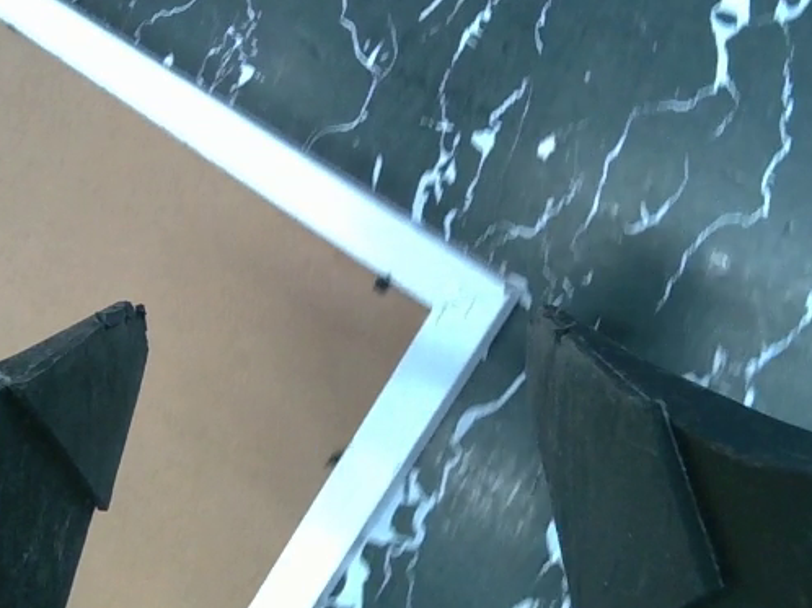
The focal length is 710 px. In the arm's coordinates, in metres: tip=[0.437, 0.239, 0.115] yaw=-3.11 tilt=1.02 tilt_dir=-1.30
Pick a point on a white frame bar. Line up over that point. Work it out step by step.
White frame bar: pixel (465, 294)
Spot straight below the gripper: (430, 313)
Error right in the picture ≈ 0.011 m
Error up in the picture ≈ 0.006 m
Picture right, in the arm's axes = (cos(yaw), sin(yaw)) = (cos(-3.11), sin(-3.11)) = (-1.000, -0.032)
Picture up, in the arm's axes = (-sin(yaw), cos(yaw)) = (0.032, -1.000)
Move = error right × picture right + error up × picture up = 0.011 × (-1.000, -0.032) + 0.006 × (0.032, -1.000) = (-0.011, -0.006) m
Goal = tip + move = (0.437, 0.239) + (-0.011, -0.006) = (0.426, 0.233) m
Length of the move = √((-0.011)² + (-0.006)²) = 0.013 m
Already lined up (within 0.02 m)? 0.013 < 0.02, so yes
